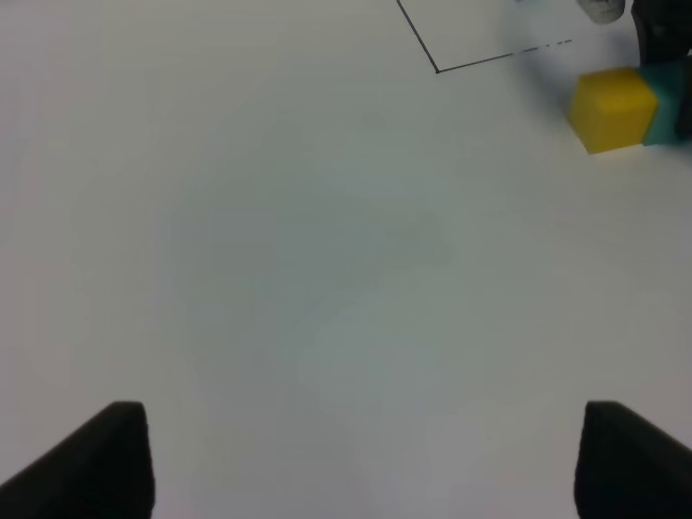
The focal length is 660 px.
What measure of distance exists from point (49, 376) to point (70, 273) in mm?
62

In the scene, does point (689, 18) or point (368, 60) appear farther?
point (368, 60)

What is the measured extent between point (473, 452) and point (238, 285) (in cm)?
13.9

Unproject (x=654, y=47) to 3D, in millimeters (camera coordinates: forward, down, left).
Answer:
(373, -117, -174)

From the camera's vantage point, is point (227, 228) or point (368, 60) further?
point (368, 60)

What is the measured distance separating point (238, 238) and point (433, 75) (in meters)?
0.18

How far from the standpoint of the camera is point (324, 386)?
0.29 meters

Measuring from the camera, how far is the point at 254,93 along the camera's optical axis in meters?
0.43

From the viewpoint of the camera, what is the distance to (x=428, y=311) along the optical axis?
0.31 metres

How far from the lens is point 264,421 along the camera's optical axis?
11.08 inches

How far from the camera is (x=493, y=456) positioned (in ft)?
0.87

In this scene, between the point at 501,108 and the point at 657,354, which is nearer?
the point at 657,354

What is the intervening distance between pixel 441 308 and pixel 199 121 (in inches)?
8.15

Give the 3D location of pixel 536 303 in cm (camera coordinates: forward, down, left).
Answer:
(31.1, 2.2, -9.0)

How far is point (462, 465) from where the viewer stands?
0.26 m

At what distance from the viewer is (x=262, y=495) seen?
0.26 metres

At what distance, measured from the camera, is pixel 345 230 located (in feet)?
1.15

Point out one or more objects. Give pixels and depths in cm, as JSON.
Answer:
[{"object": "cubes", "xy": [612, 109], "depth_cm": 36.0}]
